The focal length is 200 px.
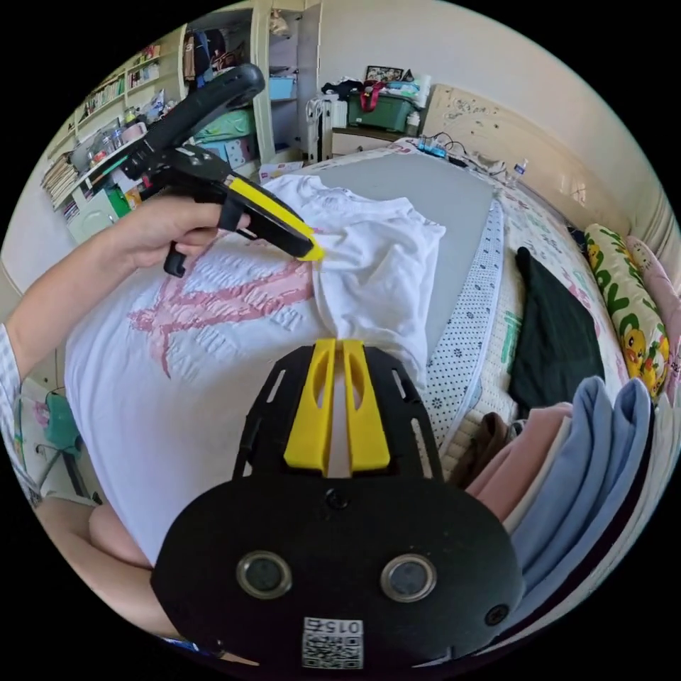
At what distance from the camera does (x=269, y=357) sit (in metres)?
0.294

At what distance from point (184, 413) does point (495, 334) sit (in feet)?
2.005

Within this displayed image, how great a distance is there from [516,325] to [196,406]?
2.236ft

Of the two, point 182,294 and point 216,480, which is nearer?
point 216,480

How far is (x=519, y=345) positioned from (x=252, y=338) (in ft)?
1.812

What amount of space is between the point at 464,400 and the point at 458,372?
50 millimetres

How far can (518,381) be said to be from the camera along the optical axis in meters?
0.311

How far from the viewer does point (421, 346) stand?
301 millimetres

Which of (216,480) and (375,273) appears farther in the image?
(375,273)

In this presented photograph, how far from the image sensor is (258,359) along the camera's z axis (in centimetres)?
29.2

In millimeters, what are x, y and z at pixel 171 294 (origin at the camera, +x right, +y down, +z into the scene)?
(-390, -115, 349)

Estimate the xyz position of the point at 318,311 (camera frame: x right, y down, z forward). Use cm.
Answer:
(-4.1, -5.7, 33.5)

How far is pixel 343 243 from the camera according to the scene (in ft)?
1.336

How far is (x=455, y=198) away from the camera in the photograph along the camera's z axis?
685mm

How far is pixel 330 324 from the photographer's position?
12.61 inches

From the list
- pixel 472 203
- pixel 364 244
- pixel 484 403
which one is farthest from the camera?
pixel 472 203

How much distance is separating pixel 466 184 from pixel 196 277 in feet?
4.957

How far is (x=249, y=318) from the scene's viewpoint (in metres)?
0.325

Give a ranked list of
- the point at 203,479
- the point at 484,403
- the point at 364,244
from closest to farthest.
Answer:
the point at 203,479
the point at 484,403
the point at 364,244

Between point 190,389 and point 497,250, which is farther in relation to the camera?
point 497,250

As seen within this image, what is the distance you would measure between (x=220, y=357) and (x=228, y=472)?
0.577 feet

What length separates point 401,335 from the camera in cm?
30.0

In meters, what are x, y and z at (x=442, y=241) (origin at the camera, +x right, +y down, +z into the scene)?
(0.279, -0.288, 0.478)
